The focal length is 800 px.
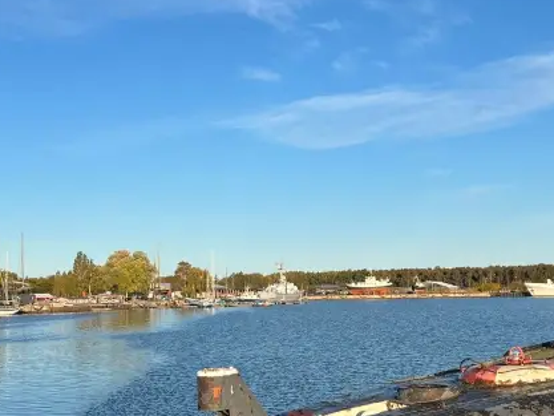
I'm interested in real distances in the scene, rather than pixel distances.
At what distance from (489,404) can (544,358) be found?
11.2 feet

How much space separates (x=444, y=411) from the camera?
9061 millimetres

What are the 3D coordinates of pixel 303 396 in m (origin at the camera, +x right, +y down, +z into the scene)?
(1.08, 7.70, 31.83)

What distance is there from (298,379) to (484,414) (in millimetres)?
29453

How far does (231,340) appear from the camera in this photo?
225 ft

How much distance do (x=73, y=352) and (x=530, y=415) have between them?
52.8 metres

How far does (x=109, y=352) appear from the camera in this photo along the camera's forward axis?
188ft

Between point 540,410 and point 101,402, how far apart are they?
2584cm

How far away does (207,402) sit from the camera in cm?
878

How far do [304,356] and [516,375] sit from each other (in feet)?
132

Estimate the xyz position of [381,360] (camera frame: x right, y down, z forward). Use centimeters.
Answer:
(606, 887, 4542)

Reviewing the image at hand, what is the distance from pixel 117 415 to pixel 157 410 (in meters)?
1.77

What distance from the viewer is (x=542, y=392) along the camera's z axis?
9.50m

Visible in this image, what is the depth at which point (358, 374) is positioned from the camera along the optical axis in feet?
127

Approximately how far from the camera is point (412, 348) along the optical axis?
53.2m

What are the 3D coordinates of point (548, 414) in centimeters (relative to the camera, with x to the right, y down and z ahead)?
(304, 231, 878)

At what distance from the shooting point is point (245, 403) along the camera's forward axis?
29.8 ft

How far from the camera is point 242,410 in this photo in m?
9.06
